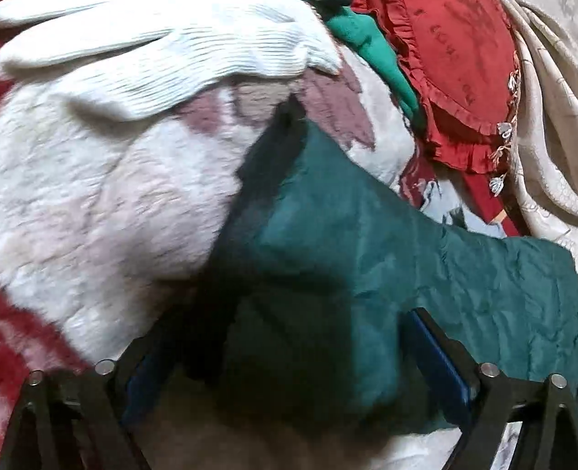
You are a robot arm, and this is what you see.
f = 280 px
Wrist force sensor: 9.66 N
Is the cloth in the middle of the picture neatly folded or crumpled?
Crumpled
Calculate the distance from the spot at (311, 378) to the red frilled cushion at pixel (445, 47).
35.6 cm
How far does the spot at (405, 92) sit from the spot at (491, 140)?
19.9 cm
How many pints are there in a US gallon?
There are 8 pints in a US gallon.
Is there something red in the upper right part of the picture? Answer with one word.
Yes
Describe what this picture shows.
A dark green cloth lies on a patterned, textured fabric, with a white knitted item and a red frilled item nearby and black gripper parts at the bottom edge.
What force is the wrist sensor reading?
9.66 N
